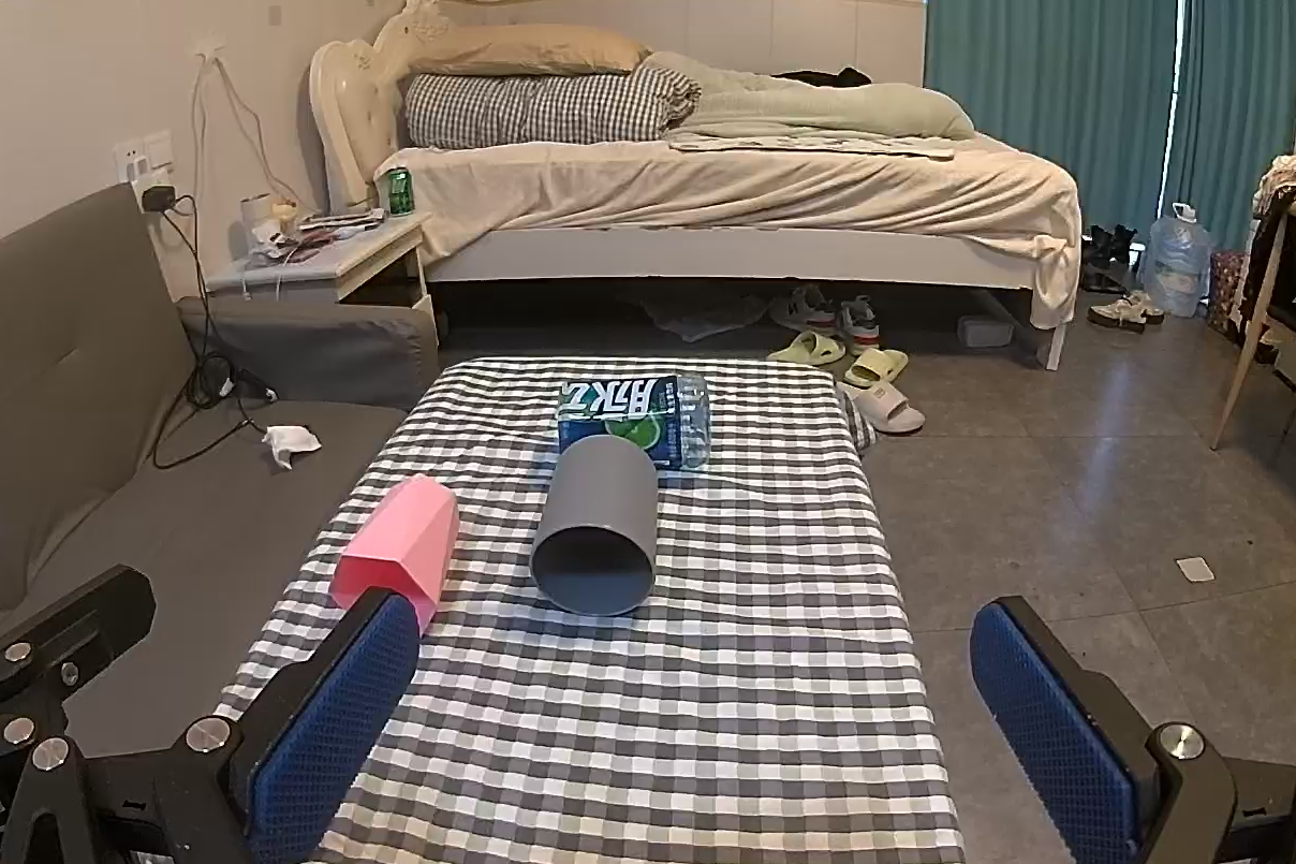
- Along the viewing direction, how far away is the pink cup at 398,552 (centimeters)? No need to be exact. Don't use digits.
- Thirty-three centimetres
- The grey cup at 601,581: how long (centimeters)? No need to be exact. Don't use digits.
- Eleven centimetres
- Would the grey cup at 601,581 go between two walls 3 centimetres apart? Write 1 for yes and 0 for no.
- 0
